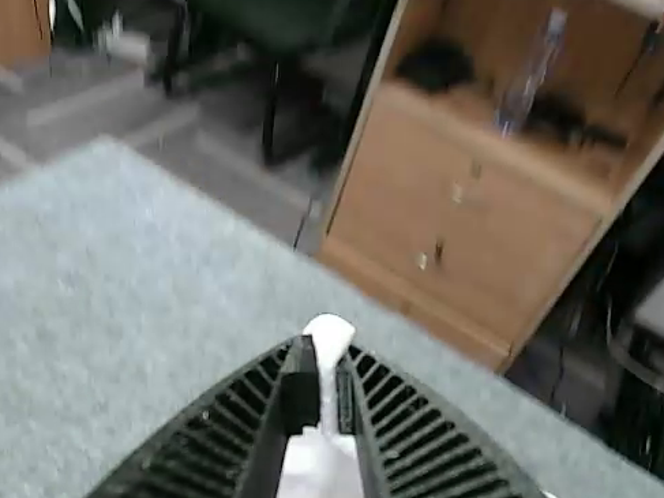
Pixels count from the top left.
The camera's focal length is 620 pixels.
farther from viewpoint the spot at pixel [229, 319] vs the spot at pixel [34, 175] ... spot at pixel [34, 175]
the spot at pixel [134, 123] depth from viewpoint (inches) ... 81.8
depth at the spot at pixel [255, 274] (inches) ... 26.0
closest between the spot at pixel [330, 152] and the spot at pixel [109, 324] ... spot at pixel [109, 324]
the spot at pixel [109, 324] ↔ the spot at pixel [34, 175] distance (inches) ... 10.1
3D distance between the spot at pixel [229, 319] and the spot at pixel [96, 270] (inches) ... 5.7
